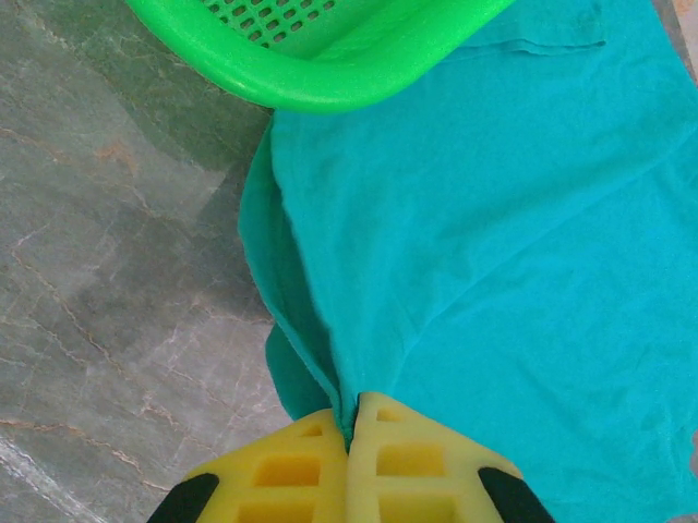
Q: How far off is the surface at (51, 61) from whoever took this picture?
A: 18.9 centimetres
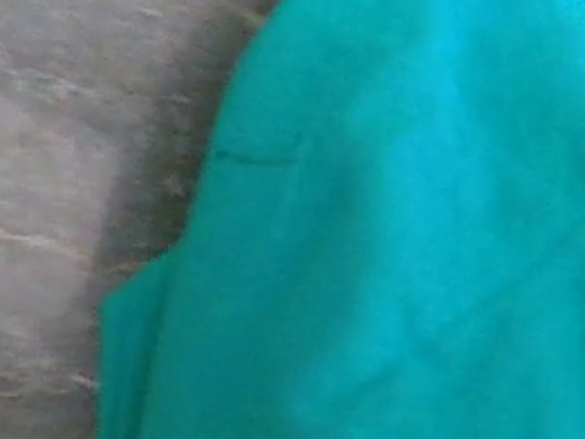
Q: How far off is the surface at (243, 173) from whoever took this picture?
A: 15.3 centimetres
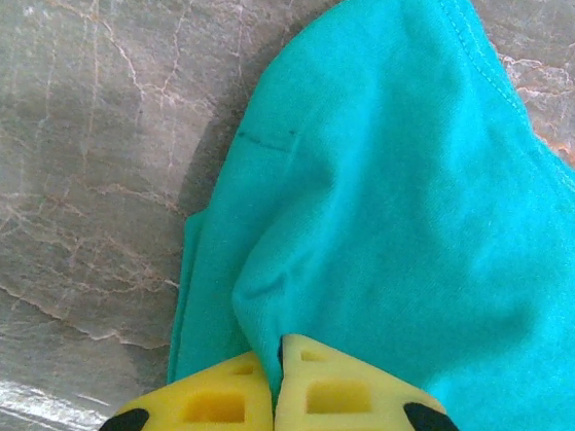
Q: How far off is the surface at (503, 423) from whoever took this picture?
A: 18.6 centimetres
